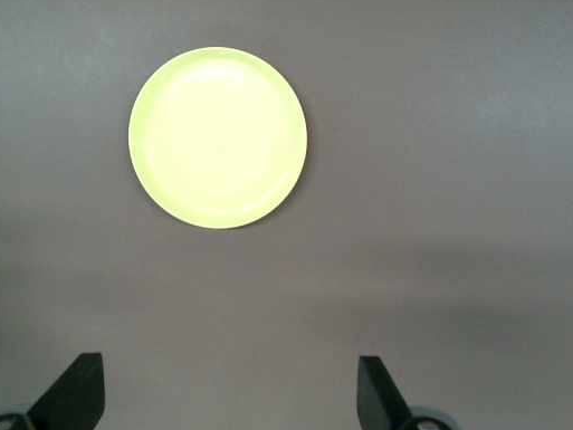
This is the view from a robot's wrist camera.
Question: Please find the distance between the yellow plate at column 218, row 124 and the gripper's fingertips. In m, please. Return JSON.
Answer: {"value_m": 0.327}

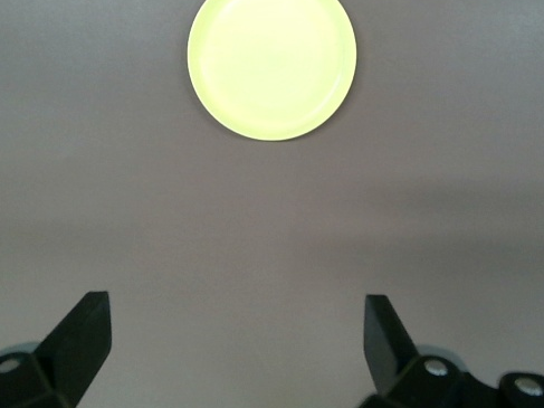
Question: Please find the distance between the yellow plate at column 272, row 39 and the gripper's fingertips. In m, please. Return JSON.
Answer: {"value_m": 0.364}

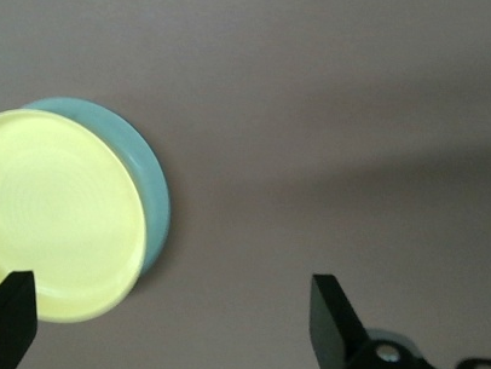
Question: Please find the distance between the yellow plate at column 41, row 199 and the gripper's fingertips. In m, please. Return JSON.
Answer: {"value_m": 0.274}

